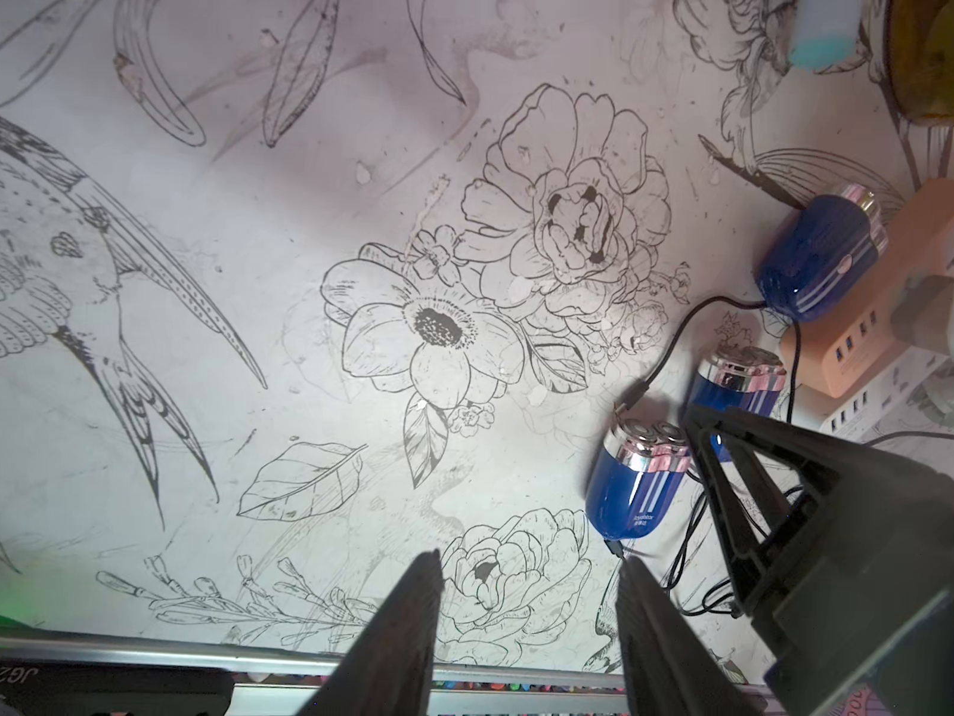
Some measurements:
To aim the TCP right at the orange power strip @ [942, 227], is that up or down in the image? Up
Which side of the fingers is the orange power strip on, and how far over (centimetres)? Right: 26.5 cm
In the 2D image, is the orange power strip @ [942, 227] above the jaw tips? Yes
